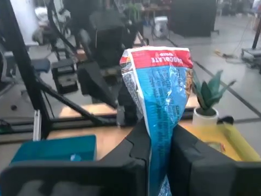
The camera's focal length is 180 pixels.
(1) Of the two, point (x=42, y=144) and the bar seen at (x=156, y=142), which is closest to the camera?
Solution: bar seen at (x=156, y=142)
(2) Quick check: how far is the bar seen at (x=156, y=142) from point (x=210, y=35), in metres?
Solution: 5.70
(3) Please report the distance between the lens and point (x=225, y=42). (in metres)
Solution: 4.81
